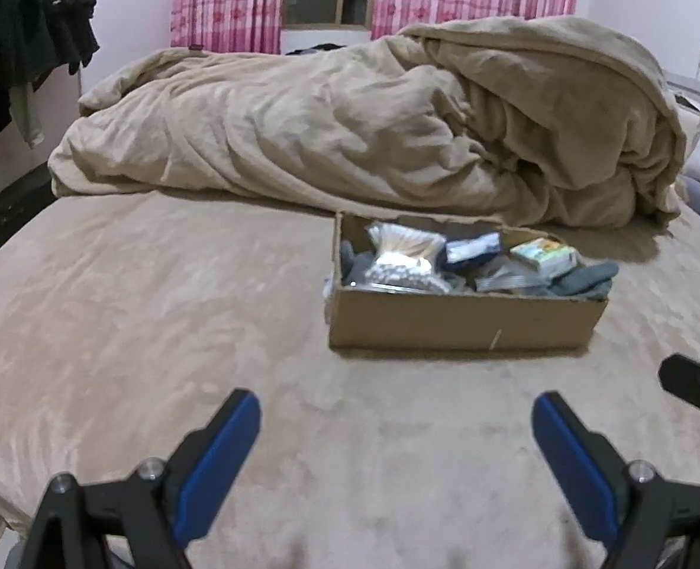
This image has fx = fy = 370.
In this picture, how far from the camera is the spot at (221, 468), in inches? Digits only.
3.4
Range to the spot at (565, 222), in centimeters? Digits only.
52.7
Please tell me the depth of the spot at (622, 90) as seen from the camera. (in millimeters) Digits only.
312
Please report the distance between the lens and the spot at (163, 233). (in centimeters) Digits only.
45.2
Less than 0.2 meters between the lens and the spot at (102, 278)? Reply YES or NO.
NO
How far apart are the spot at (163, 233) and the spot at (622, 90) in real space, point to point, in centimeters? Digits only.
63.4
